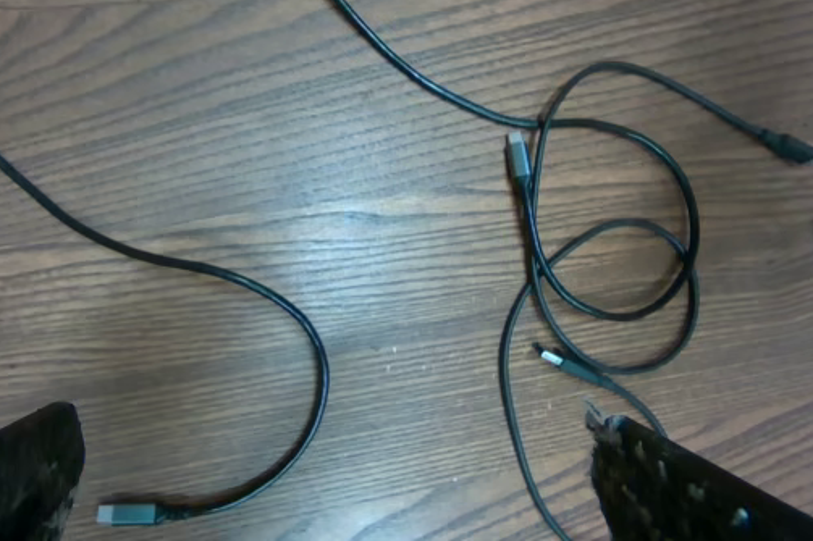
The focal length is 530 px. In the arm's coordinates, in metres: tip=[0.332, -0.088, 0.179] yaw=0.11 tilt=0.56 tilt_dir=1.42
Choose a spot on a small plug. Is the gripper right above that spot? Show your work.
Small plug: at (799, 152)
Where the gripper would land: (285, 343)
Gap right in the image ≈ 0.326 m
Gap up in the image ≈ 0.120 m
Image right, in the arm's axes = (cos(yaw), sin(yaw)) = (cos(0.11), sin(0.11)) = (0.994, 0.110)
Image up, in the arm's axes = (-sin(yaw), cos(yaw)) = (-0.110, 0.994)
Move = gap right × image right + gap up × image up = 0.326 × (0.994, 0.110) + 0.120 × (-0.110, 0.994) = (0.311, 0.155) m
Target = tip + move = (0.332, -0.088) + (0.311, 0.155) = (0.643, 0.067) m
Distance to move = √(0.311² + 0.155²) = 0.347 m
Lined up (within 0.02 m)? 0.347 ≥ 0.02, so no
